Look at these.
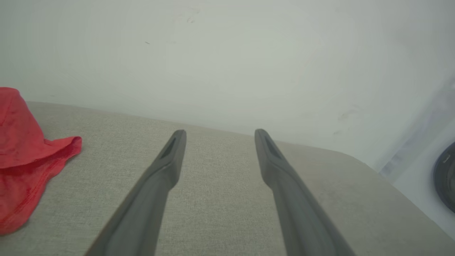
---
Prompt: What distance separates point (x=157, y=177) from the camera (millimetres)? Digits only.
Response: 72

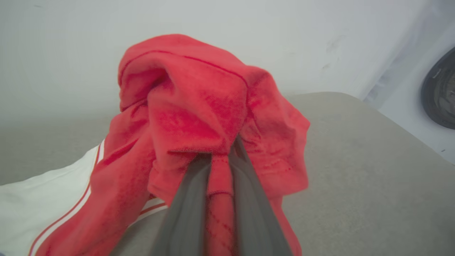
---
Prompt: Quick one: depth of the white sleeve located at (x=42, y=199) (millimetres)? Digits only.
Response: 185

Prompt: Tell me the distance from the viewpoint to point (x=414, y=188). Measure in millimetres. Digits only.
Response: 295

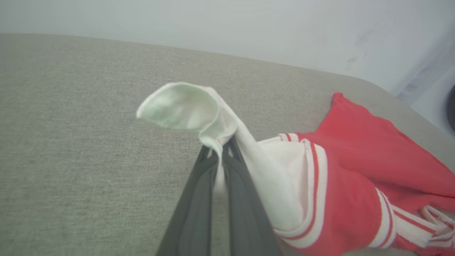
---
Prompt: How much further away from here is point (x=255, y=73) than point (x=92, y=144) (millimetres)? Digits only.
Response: 197

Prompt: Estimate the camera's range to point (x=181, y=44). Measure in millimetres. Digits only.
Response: 550

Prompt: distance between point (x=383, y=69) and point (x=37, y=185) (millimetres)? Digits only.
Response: 1180

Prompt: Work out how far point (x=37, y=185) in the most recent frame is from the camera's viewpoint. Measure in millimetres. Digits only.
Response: 125

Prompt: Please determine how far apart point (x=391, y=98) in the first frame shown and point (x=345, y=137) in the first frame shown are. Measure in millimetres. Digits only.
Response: 268

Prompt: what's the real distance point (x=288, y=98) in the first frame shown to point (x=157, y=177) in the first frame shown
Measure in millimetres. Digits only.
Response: 669

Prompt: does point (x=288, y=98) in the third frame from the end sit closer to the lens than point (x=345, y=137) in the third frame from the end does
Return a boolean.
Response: True

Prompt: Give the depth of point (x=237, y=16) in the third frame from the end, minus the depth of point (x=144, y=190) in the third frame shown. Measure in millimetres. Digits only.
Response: 373

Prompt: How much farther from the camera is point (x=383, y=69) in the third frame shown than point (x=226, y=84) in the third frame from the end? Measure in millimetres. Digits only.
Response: 205

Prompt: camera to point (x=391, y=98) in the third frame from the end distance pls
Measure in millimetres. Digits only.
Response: 775

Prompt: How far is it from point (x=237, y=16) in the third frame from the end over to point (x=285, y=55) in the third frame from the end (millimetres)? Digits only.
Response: 205

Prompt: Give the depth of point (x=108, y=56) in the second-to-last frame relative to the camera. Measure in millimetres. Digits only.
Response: 395

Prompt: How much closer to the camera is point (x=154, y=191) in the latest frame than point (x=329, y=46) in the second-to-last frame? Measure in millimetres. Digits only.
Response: 497

